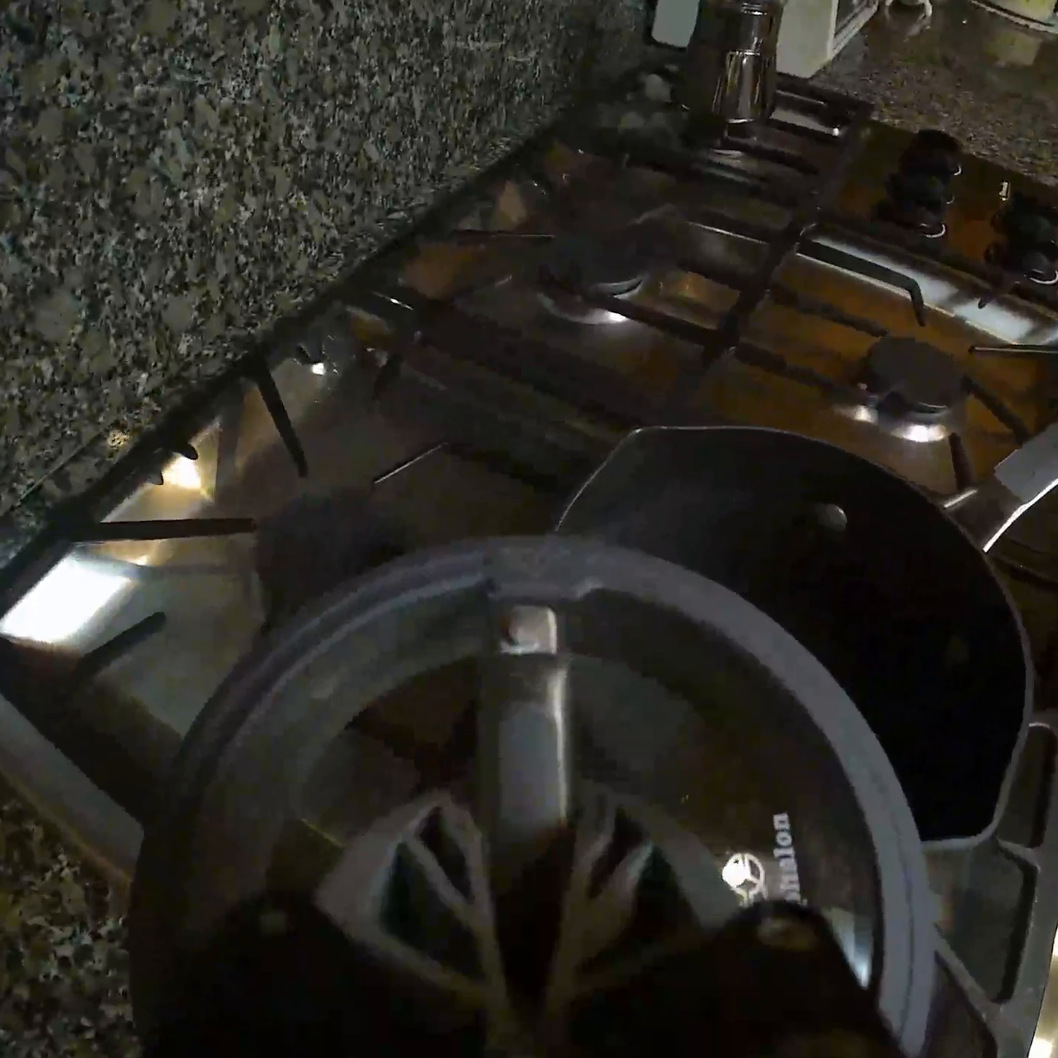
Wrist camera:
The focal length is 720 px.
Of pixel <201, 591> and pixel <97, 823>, pixel <201, 591> is higher.
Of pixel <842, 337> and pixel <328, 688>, pixel <842, 337> is lower.
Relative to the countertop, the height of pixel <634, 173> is 2.1 cm.
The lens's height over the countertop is 29.9 cm.
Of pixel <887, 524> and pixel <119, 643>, pixel <887, 524> is higher.
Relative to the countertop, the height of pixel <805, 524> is 9.3 cm.
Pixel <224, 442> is 2.5 cm above the countertop.
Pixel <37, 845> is 0.0 cm above the countertop.
